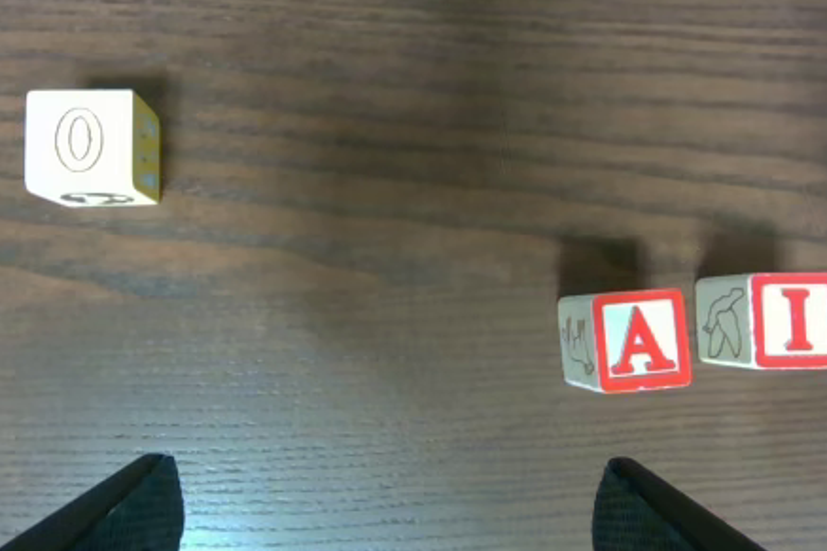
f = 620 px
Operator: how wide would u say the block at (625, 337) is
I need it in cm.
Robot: 3.8 cm
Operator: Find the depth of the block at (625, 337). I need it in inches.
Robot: 7.3 in
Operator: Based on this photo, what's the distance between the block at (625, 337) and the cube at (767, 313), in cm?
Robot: 4.7 cm
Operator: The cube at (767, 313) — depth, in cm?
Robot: 19.0 cm
